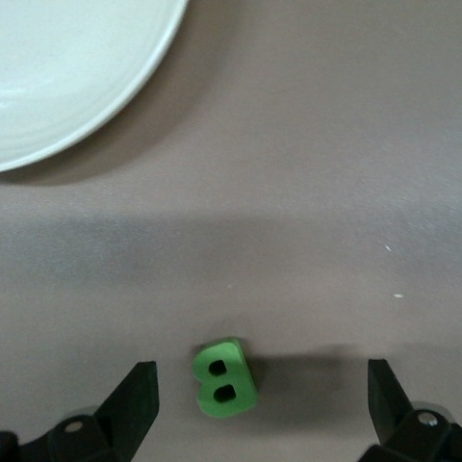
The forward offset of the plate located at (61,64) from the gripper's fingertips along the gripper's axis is 2 cm.
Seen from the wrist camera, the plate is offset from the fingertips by 9 cm to the left.
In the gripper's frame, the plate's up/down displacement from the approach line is 13 cm up.
